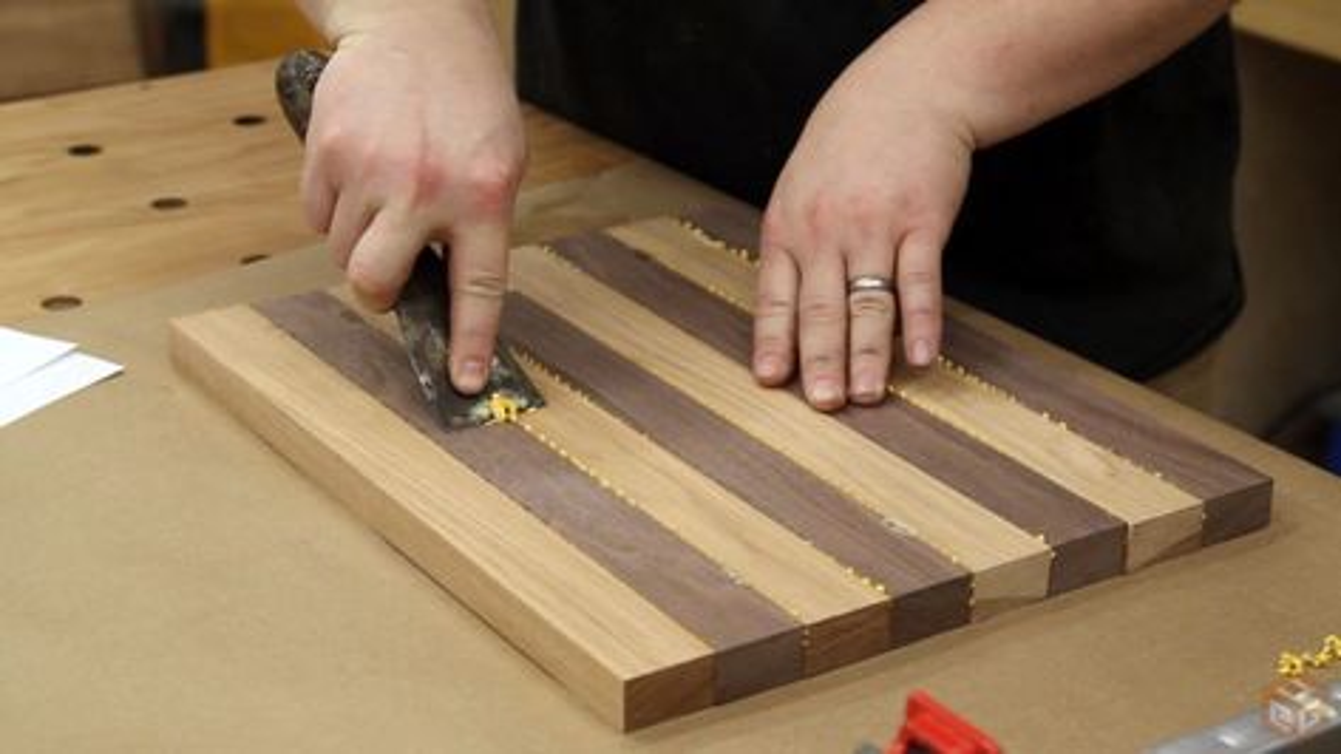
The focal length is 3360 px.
Q1. how about the cutting board blank near (710, 474), is it farther than 2 metres from the camera
A1. no

Q2. Say the depth of the spot at (738, 66). [meters] Roughly is fine.
A2. 1.7

Q3. Could you estimate how far the spot at (1163, 522) is from the camera, in meters? Roughly is fine.
A3. 1.4

Q4. Compute the depth of the spot at (883, 522) in camera coordinates. [meters] Roughly is fine.
A4. 1.4

Q5. What depth does the camera see the spot at (667, 608) at, in meters? Roughly is fine.
A5. 1.3

Q6. Please determine how far apart the spot at (1163, 522) and the cutting board blank near (710, 474) are. [meters] Roughly is fine.
A6. 0.2

